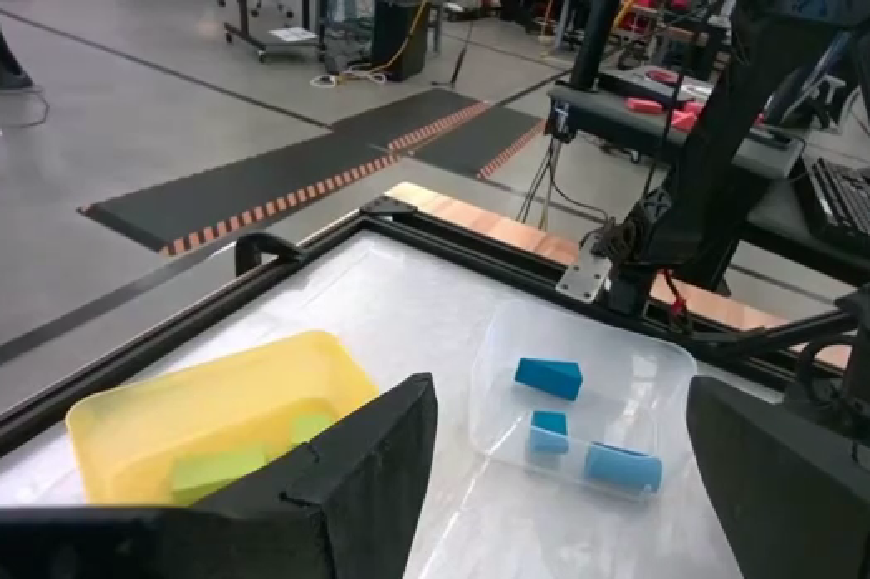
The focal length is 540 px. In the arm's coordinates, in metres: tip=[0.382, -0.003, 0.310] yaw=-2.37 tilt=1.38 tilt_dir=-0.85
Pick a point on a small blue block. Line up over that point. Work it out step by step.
Small blue block: at (553, 375)
Where the gripper would land: below the picture
Offset right in the picture: about 0.089 m
Offset up in the picture: about 0.336 m
Picture right, in the arm's axes = (cos(yaw), sin(yaw)) = (cos(-2.37), sin(-2.37)) = (-0.717, -0.697)
Picture up, in the arm's axes = (-sin(yaw), cos(yaw)) = (0.697, -0.717)
Move = offset right * picture right + offset up * picture up = 0.089 * (-0.717, -0.697) + 0.336 * (0.697, -0.717) = (0.170, -0.303) m
Target = tip + move = (0.382, -0.003) + (0.170, -0.303) = (0.552, -0.306) m
Length of the move = sqrt(0.170^2 + (-0.303)^2) = 0.347 m
Lined up to begin with (within 0.02 m)? 0.347 >= 0.02, so no
